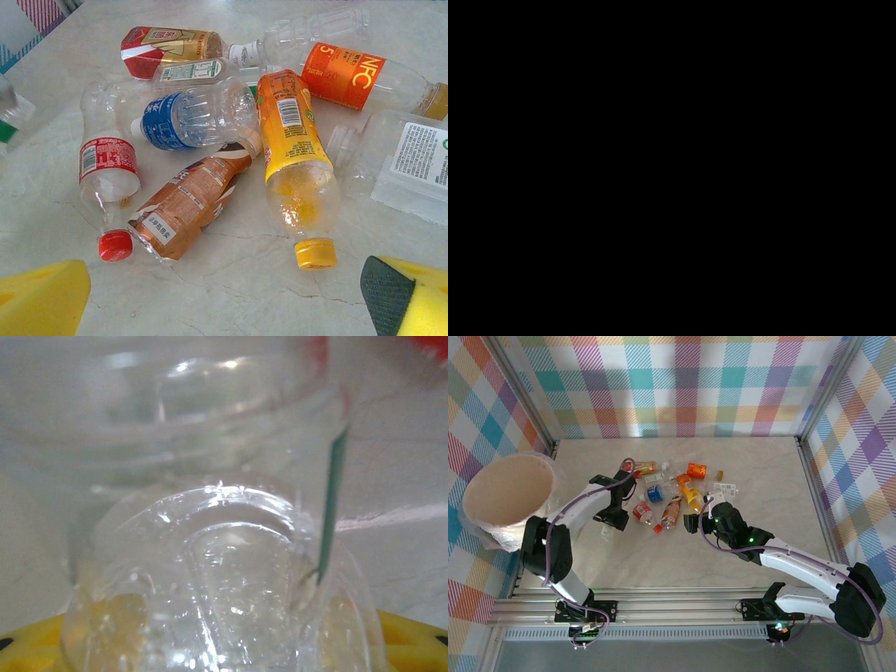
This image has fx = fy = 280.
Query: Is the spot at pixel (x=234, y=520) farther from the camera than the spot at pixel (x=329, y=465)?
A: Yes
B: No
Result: A
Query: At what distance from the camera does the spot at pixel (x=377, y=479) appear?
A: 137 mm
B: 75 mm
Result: A
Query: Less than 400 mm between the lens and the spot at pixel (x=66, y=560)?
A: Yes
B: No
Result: A
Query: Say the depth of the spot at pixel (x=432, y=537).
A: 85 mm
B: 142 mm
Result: B
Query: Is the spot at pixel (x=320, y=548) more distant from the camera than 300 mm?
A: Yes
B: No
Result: B
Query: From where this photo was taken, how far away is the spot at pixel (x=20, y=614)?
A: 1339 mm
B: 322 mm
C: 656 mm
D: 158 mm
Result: D
